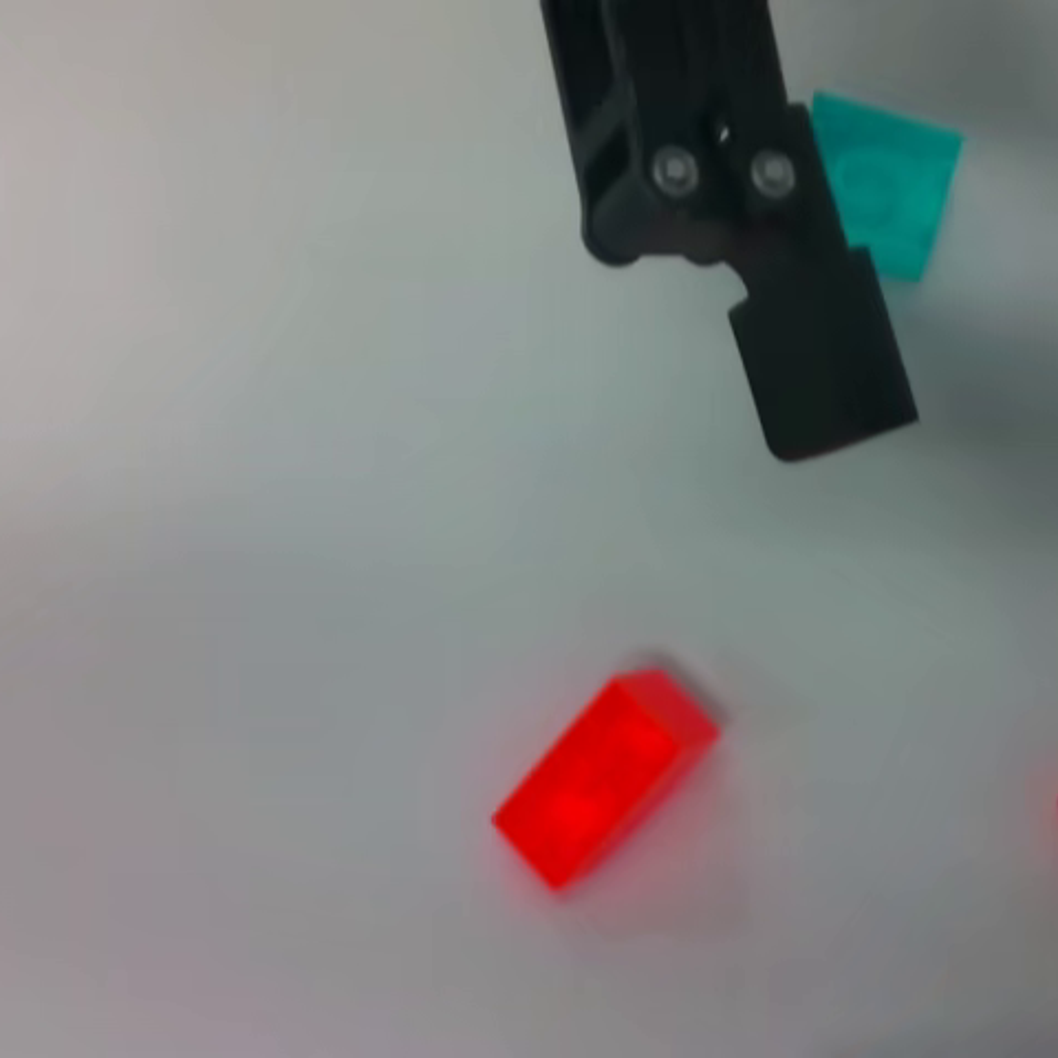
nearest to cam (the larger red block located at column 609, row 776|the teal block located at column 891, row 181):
larger red block
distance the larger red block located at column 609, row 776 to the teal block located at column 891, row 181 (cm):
13.1
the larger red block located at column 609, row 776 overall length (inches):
1.6
